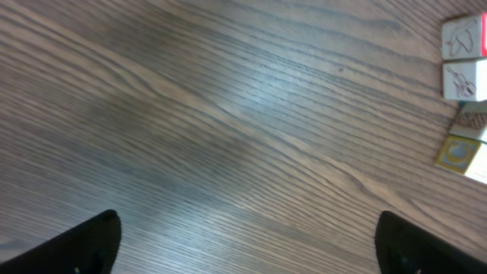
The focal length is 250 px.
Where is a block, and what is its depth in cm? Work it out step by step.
Pixel: (464, 36)
Endpoints: (464, 17), (464, 58)
Span in pixels = 58 - 17 = 41 px
Actual span ~ 2.9 cm
Depth = focal length * actual span / span in pixels = 250 * 2.9 / 41 = 17.7 cm
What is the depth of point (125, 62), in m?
0.173
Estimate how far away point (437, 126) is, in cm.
22.1
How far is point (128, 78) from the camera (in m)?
0.175
